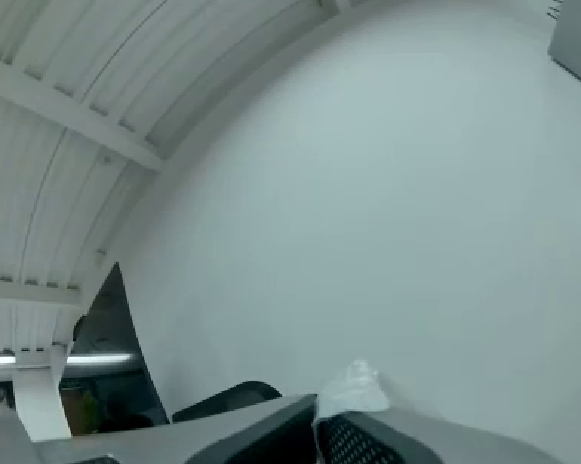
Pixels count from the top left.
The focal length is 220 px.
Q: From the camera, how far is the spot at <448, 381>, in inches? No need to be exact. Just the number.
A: 18
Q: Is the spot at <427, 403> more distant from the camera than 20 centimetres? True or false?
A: True.
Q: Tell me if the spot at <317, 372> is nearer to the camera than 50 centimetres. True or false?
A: False.
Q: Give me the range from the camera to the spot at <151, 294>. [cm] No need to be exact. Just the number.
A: 118
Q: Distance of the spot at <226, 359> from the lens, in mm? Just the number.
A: 816
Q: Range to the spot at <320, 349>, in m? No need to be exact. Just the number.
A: 0.66
